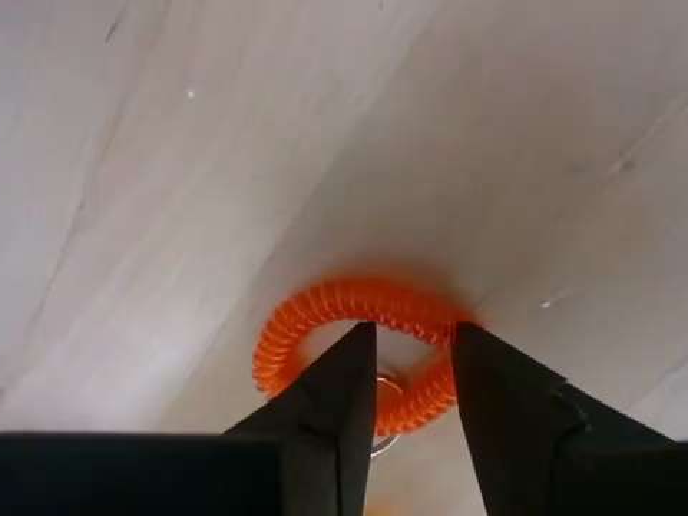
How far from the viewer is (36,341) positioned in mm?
144

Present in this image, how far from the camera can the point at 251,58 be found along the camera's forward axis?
10.0 cm

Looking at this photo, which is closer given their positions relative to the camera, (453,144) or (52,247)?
(453,144)

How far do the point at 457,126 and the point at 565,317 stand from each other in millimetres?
51

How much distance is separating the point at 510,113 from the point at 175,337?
0.104 m

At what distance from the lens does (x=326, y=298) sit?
115 millimetres

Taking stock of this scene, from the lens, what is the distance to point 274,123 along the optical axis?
0.104 m

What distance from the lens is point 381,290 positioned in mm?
112

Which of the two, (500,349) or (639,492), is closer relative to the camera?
(639,492)

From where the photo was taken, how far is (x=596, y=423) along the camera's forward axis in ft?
0.195

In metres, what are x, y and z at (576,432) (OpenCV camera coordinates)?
(0.030, 0.022, 0.057)

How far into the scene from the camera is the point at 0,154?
0.122 meters

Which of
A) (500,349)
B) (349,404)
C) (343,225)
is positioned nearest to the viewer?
(349,404)

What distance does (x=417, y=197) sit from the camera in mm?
103

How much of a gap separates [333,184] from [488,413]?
5.9 centimetres

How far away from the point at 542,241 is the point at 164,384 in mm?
113

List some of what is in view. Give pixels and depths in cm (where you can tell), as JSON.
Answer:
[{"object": "orange coil", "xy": [440, 333], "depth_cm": 11.0}, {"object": "orange coiled band", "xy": [340, 310]}]

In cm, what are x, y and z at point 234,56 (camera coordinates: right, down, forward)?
(-2.3, -4.3, 10.1)
